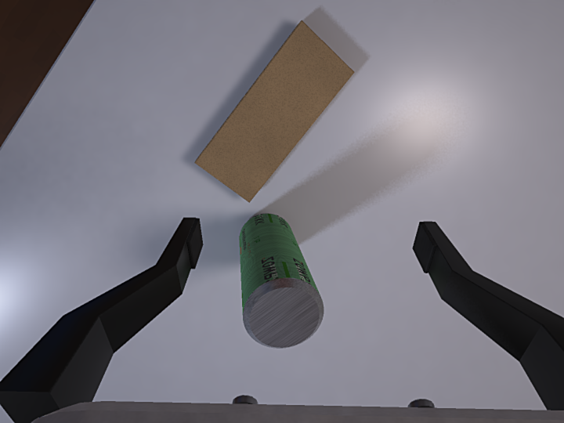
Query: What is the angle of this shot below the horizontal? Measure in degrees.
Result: 70
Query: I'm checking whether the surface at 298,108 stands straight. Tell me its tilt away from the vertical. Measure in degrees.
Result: 90
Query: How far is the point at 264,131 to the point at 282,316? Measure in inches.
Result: 6
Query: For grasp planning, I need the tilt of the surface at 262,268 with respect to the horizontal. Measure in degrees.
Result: 90
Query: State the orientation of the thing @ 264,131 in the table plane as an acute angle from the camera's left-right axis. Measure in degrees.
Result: 50
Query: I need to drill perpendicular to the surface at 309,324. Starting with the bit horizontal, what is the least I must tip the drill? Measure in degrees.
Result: 90
